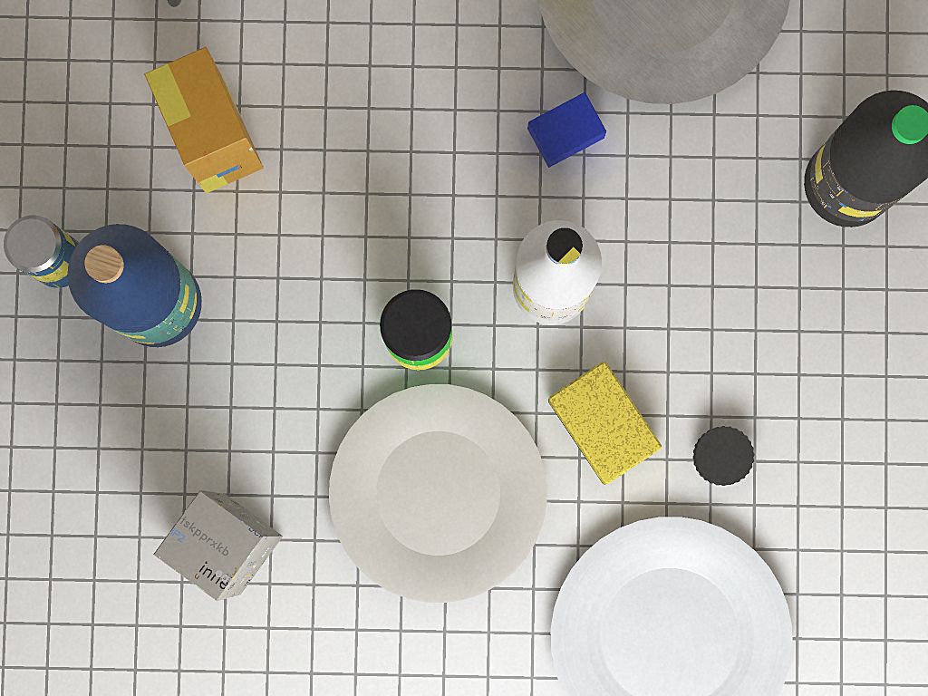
sensor-to-bottle at (870, 159) distance ... 1.87 m
the spot at (578, 386) camera range ... 2.07 m
the spot at (689, 334) z distance from camera ... 2.11 m
depth at the plate at (438, 493) ... 2.10 m
d(the bottle at (870, 159), the can at (40, 249)) ... 0.75 m
distance the plate at (438, 493) to the spot at (892, 521) ... 0.44 m
